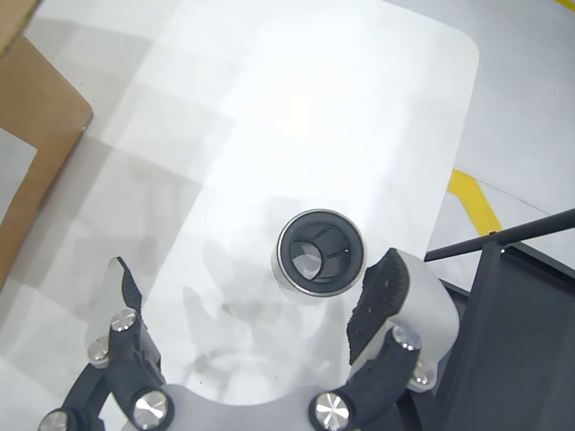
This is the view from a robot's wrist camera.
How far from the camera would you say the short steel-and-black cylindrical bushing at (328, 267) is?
I'd say 160 mm.
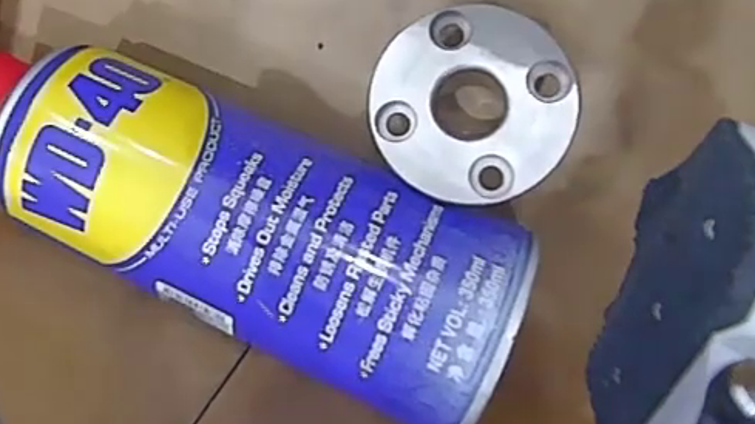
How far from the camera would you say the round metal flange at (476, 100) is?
I'd say 204 mm.
